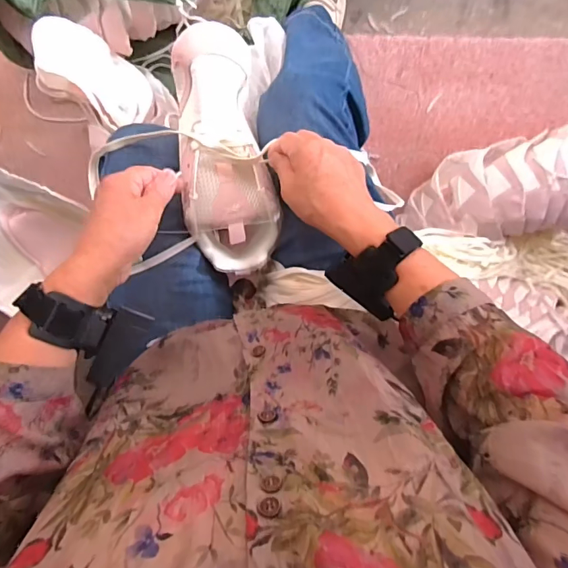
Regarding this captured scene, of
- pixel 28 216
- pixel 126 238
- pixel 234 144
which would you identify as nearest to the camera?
pixel 126 238

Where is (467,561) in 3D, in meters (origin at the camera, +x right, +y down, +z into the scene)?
(0.081, 0.123, 0.196)

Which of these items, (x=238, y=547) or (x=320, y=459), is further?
(x=320, y=459)

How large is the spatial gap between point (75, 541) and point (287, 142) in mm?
329

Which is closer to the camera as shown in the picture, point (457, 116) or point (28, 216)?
point (28, 216)

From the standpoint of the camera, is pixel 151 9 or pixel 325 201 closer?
pixel 325 201

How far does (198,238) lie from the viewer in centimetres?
46.3

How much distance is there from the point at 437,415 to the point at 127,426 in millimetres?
229

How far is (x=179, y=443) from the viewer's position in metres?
0.290

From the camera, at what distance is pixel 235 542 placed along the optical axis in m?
0.214

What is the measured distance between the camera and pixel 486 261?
2.580 feet

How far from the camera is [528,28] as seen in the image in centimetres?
82.2

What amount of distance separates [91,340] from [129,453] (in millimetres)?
102

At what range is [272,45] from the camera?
578 mm

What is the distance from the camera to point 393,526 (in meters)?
0.209

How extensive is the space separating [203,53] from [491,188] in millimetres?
538

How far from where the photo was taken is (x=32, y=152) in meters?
0.890

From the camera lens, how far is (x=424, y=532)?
8.14 inches

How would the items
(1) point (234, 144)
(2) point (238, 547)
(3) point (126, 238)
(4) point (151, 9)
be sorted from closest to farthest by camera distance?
(2) point (238, 547), (3) point (126, 238), (1) point (234, 144), (4) point (151, 9)

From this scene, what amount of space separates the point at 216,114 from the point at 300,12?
345 millimetres

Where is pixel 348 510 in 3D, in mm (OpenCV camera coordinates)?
(32, 112, 218)

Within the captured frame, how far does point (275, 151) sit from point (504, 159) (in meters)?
0.510

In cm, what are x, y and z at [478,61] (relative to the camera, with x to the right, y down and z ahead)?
(36.1, -41.4, 82.1)
